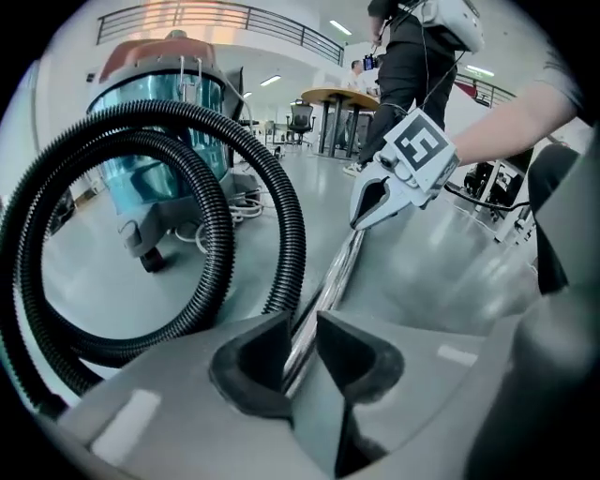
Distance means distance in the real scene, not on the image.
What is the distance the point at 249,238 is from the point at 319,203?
0.256 m

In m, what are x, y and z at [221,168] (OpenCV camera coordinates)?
(-0.176, -0.158, 0.264)

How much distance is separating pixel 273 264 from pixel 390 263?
9.15 inches

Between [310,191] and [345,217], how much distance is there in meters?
0.203

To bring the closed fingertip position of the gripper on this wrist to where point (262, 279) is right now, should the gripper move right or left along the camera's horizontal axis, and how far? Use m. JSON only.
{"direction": "left", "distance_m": 0.073}

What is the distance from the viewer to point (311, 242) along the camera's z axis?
0.297 metres

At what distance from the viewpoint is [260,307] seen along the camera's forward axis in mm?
180

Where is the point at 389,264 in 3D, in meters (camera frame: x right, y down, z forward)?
(0.175, 0.048, 0.263)

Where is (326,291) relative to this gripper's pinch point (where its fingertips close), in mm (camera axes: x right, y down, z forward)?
(25, 17, 82)

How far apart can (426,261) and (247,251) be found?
40.1 centimetres

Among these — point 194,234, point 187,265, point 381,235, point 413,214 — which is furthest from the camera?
point 413,214

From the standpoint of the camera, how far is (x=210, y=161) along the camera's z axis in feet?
0.742

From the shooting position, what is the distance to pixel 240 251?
254mm

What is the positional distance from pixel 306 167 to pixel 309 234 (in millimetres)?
752

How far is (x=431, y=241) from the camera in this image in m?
0.346

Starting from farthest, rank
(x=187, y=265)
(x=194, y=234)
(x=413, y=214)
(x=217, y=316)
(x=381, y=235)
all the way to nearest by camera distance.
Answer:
(x=413, y=214) → (x=381, y=235) → (x=194, y=234) → (x=187, y=265) → (x=217, y=316)

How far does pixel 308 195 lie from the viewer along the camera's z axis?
0.492 m

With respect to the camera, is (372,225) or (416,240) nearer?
(372,225)

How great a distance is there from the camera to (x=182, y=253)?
0.759 ft

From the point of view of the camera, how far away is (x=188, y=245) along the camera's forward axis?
0.250m

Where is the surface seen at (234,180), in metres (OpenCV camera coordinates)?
(-0.169, -0.150, 0.317)

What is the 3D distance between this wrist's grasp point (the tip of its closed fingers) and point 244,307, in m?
0.118

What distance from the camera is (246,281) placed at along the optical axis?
0.684 ft

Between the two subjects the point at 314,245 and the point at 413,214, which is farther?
the point at 413,214

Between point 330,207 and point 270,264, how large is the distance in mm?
279

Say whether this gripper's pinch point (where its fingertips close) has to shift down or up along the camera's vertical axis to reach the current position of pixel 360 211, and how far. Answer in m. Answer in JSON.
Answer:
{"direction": "up", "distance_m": 0.107}
